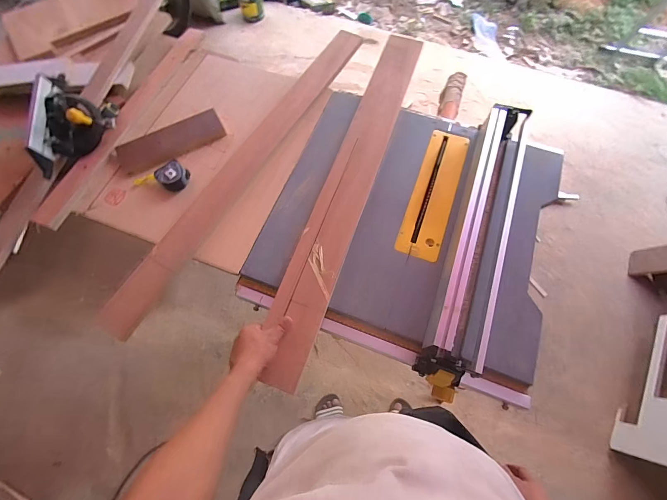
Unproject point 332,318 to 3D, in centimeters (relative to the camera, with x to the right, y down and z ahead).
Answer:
(-0.2, 13.9, 63.1)

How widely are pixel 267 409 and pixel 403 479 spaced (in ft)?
3.827

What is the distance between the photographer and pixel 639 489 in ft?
4.012

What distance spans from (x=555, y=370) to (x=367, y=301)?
1.291 metres

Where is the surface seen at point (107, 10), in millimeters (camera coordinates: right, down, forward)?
(-734, -781, 1015)

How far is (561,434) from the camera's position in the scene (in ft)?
4.209

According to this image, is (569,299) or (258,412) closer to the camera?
(258,412)

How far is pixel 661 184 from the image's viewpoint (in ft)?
6.327

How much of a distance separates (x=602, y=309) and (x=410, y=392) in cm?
102.6

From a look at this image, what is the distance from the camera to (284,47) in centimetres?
233.1

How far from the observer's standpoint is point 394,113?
2.641 feet

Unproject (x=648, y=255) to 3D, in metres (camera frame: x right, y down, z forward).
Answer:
(1.613, 0.028, 1.594)

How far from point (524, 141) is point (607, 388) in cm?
133.3

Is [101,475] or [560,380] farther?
[560,380]

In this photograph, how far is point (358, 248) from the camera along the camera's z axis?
0.677 meters

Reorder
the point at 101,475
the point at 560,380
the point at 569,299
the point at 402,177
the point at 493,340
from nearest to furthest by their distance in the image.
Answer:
the point at 493,340 → the point at 402,177 → the point at 101,475 → the point at 560,380 → the point at 569,299

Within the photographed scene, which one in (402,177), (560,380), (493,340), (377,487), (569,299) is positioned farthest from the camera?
(569,299)

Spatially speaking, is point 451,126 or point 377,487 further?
point 451,126

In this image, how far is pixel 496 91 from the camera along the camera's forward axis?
2323 mm

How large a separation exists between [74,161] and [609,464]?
6.887 ft

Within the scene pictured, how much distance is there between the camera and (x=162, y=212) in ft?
2.350

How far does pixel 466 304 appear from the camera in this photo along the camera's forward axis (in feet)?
2.116

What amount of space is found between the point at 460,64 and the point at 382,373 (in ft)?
7.735
